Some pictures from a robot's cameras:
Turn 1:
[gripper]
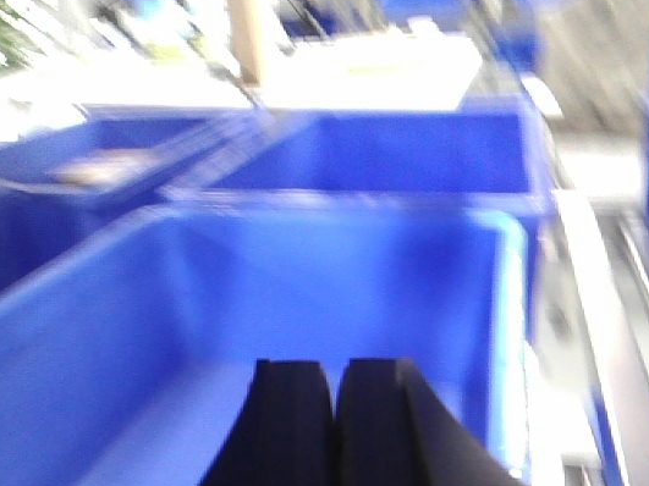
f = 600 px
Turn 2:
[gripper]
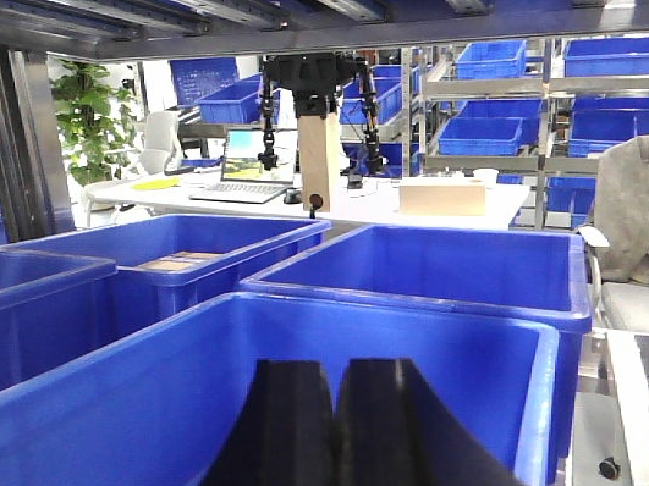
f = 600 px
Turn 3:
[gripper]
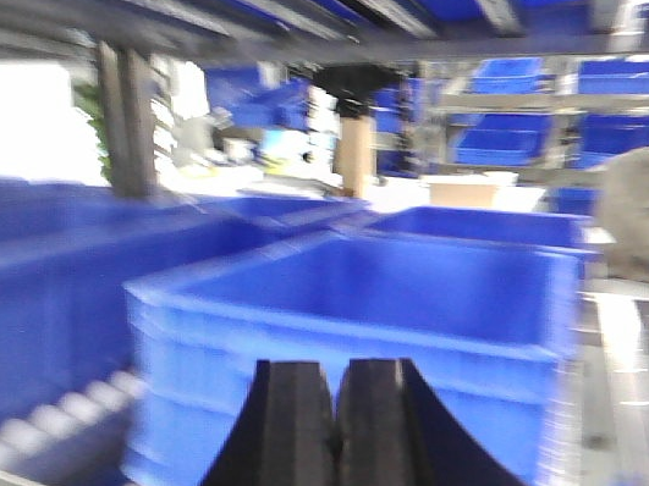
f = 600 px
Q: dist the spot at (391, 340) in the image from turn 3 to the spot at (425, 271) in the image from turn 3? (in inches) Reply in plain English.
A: The distance of the spot at (391, 340) in the image from turn 3 from the spot at (425, 271) in the image from turn 3 is about 16.7 inches.
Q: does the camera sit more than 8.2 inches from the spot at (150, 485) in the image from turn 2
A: yes
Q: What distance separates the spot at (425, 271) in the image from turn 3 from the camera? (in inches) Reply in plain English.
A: The distance between the lens and the spot at (425, 271) in the image from turn 3 is 30.9 inches.
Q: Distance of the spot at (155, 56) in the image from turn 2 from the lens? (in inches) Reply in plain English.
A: In camera coordinates, the spot at (155, 56) in the image from turn 2 has a depth of 40.4 inches.
